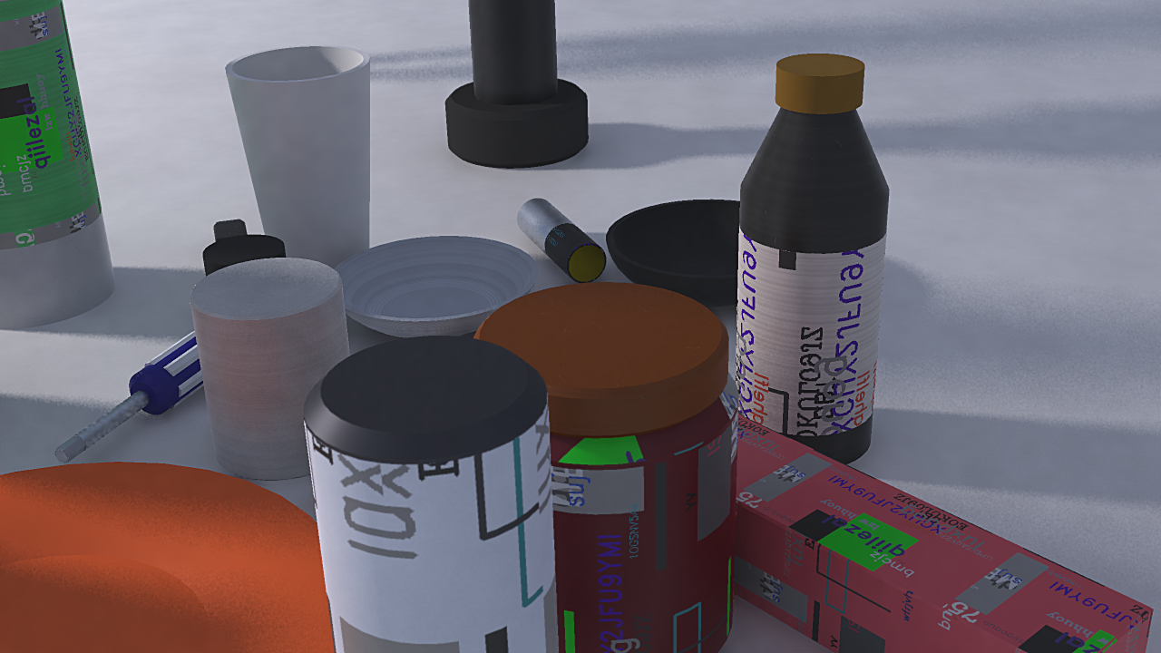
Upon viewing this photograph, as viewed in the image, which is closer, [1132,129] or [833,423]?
[833,423]

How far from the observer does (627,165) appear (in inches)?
32.69

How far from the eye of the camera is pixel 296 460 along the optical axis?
51.5cm

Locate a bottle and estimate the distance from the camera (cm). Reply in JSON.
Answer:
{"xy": [813, 262], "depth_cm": 47.8}

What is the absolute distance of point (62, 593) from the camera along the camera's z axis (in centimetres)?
45.1

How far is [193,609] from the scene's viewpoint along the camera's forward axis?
44.2 centimetres

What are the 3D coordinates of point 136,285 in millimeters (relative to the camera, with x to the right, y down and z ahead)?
(-221, -21, 688)

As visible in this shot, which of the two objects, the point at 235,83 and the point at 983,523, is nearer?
the point at 983,523

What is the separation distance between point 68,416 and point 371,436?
33.2 cm

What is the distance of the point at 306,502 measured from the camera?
504mm

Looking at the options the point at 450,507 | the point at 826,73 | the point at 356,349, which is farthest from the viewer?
the point at 356,349

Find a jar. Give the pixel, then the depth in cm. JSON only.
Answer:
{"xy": [634, 462], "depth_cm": 36.4}

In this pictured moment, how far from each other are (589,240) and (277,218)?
0.15m

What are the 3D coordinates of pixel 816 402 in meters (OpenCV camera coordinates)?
(0.086, 0.028, 0.502)

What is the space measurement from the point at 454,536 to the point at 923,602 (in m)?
0.16

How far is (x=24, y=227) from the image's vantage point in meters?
0.63

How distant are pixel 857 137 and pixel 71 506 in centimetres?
30.3

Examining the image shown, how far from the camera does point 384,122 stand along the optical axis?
0.92 metres

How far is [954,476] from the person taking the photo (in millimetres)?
508
